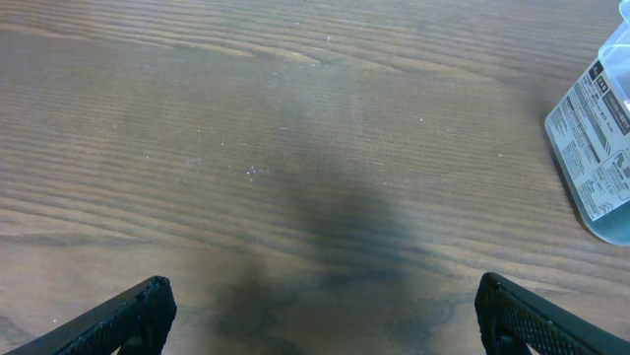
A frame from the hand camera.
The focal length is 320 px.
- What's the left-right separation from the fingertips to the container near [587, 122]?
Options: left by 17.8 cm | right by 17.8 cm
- right by 17.8 cm
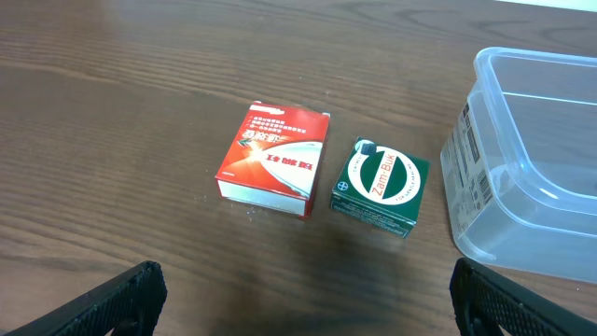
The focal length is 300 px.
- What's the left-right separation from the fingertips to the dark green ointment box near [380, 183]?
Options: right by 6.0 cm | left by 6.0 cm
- right by 6.0 cm
